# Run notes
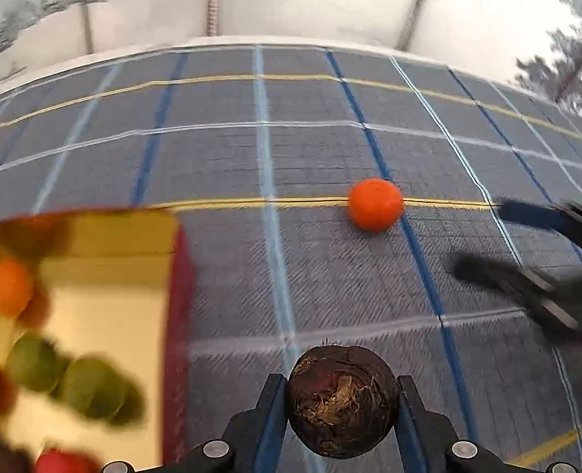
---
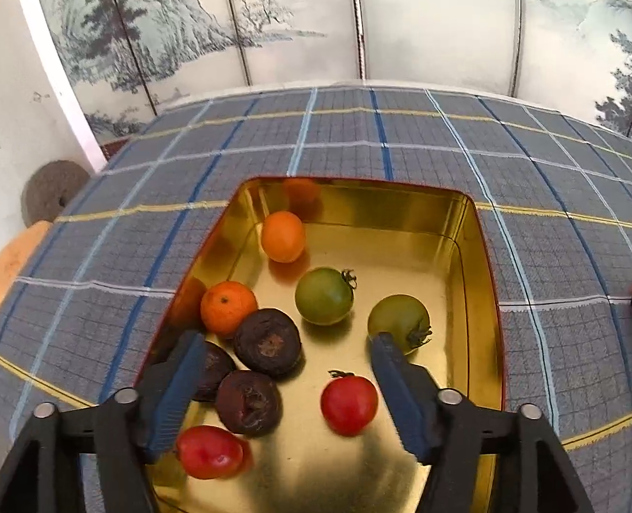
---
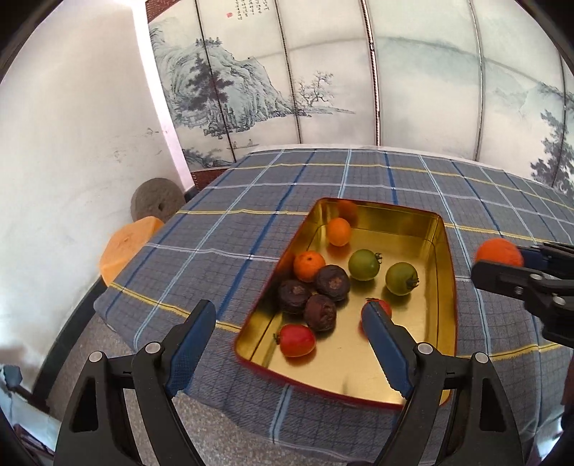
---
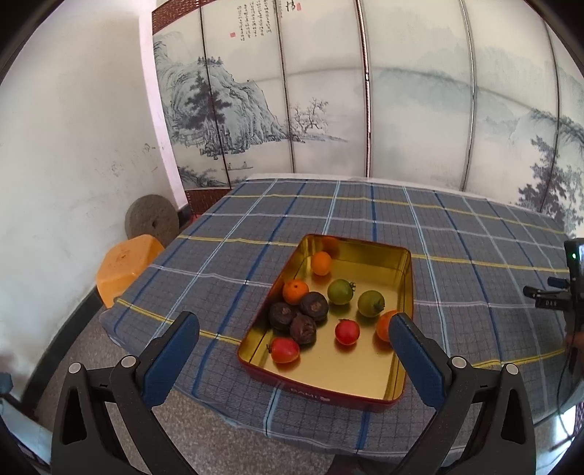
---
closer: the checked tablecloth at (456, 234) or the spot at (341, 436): the spot at (341, 436)
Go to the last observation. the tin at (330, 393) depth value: 17 centimetres
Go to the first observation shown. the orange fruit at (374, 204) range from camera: 23 centimetres
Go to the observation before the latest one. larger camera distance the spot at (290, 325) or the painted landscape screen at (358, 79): the painted landscape screen at (358, 79)
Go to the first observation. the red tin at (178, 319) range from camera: 17 centimetres
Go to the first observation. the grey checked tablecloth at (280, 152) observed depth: 30 centimetres
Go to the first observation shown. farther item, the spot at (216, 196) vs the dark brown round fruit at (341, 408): the spot at (216, 196)
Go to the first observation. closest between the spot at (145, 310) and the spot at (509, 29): the spot at (145, 310)
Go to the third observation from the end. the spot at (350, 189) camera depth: 22 centimetres
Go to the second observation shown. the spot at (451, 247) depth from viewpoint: 22 centimetres
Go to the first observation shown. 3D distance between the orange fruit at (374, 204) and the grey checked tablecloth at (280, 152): 11 centimetres
